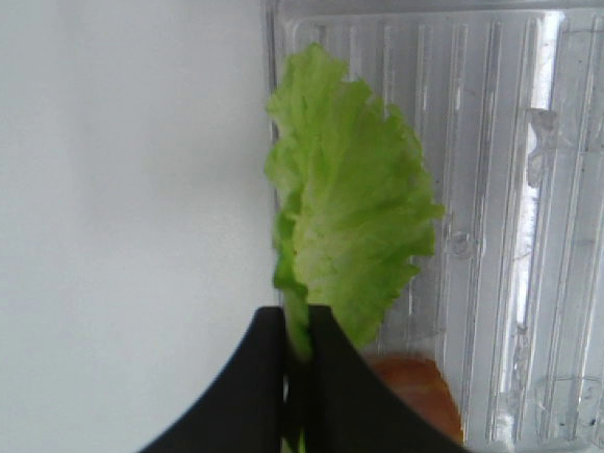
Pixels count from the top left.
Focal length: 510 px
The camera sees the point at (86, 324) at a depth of 7.8 in.
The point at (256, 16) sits 6.5 in from the camera.
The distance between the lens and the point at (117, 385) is 8.1 in.
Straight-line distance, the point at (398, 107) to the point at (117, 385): 6.0 in.
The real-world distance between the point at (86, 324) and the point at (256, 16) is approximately 5.1 in.
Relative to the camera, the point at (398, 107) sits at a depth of 6.9 in.
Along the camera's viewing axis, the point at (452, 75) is 6.9 in out.
